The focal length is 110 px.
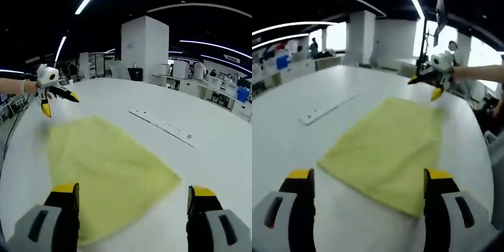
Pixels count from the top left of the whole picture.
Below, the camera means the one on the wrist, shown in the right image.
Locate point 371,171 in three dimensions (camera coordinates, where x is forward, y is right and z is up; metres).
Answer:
(0.188, -0.011, -0.082)

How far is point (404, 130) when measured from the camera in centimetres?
28.6

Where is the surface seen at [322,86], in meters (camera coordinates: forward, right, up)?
(0.484, -0.271, 0.196)

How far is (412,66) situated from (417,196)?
221.0 centimetres

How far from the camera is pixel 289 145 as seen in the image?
0.200 metres

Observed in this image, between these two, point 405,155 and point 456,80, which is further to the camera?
point 456,80

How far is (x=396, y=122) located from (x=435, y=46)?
1.823 metres

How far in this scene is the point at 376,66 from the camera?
3840 millimetres

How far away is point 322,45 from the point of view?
12.880 feet

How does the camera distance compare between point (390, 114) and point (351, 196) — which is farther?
point (390, 114)

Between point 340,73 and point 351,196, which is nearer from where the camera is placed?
point 351,196

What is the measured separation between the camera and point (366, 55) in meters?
3.611

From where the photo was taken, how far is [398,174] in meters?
0.187

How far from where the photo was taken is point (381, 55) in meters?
3.959

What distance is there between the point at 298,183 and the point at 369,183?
0.405ft

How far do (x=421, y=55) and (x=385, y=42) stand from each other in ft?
12.847

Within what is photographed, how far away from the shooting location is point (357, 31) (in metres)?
2.991
